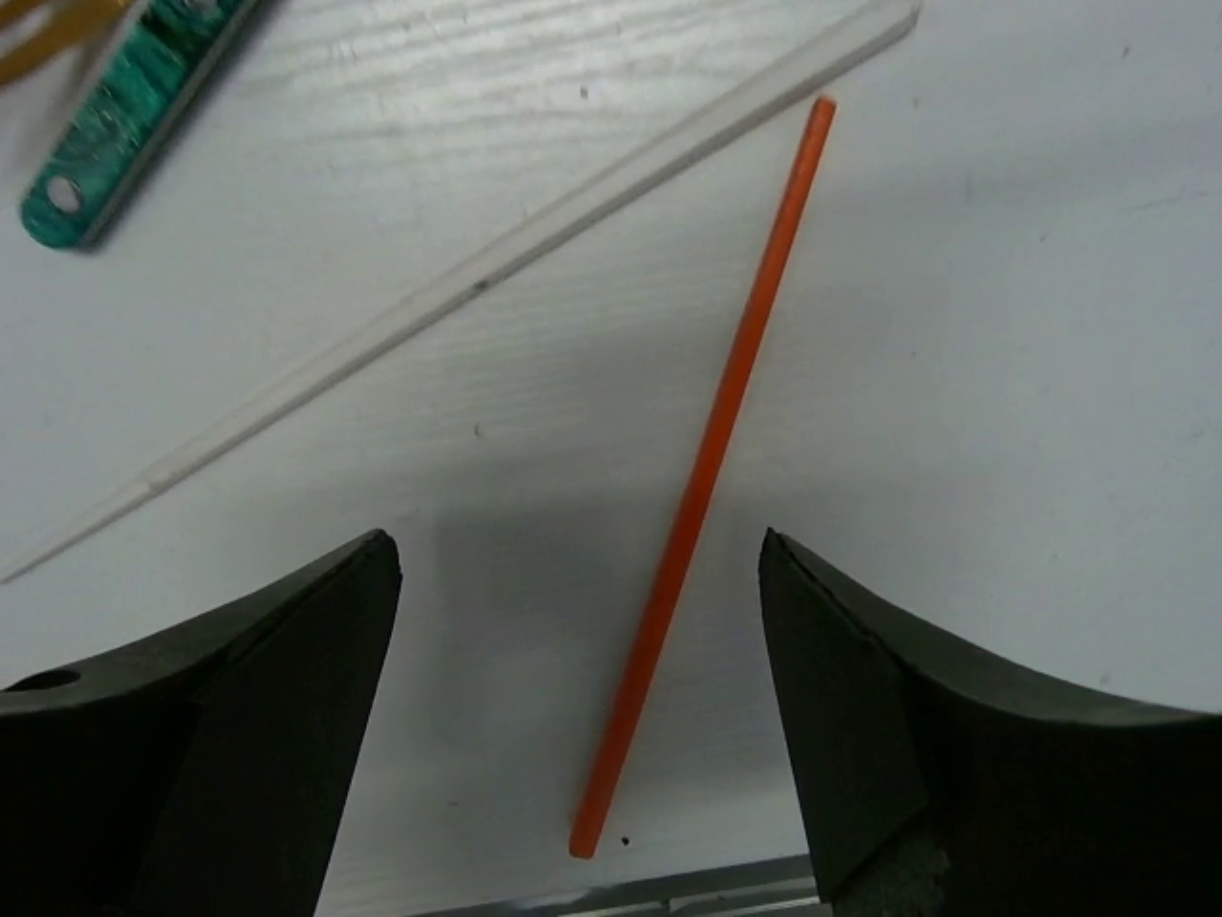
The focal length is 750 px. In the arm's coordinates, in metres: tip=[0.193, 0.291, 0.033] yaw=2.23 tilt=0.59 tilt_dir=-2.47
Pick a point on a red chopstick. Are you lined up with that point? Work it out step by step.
Red chopstick: at (705, 469)
Where the gripper would land: (585, 512)
Error right in the picture ≈ 0.027 m
Error up in the picture ≈ 0.010 m
Picture right, in the arm's axes = (cos(yaw), sin(yaw)) = (cos(2.23), sin(2.23)) = (-0.612, 0.790)
Picture up, in the arm's axes = (-sin(yaw), cos(yaw)) = (-0.790, -0.612)
Move = error right · picture right + error up · picture up = 0.027 · (-0.612, 0.790) + 0.010 · (-0.790, -0.612) = (-0.024, 0.015) m
Target = tip + move = (0.193, 0.291) + (-0.024, 0.015) = (0.169, 0.306) m
Distance to move = √((-0.024)² + 0.015²) = 0.028 m
Lined up (within 0.02 m)? 0.028 ≥ 0.02, so no
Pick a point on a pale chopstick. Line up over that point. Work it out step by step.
Pale chopstick: at (480, 285)
Where the gripper would land: (585, 512)
Error right in the picture ≈ -0.021 m
Error up in the picture ≈ 0.050 m
Picture right, in the arm's axes = (cos(yaw), sin(yaw)) = (cos(2.23), sin(2.23)) = (-0.612, 0.790)
Picture up, in the arm's axes = (-sin(yaw), cos(yaw)) = (-0.790, -0.612)
Move = error right · picture right + error up · picture up = -0.021 · (-0.612, 0.790) + 0.050 · (-0.790, -0.612) = (-0.027, -0.047) m
Target = tip + move = (0.193, 0.291) + (-0.027, -0.047) = (0.166, 0.244) m
Distance to move = √((-0.027)² + (-0.047)²) = 0.054 m
Lined up before moving (within 0.02 m)? 0.054 ≥ 0.02, so no
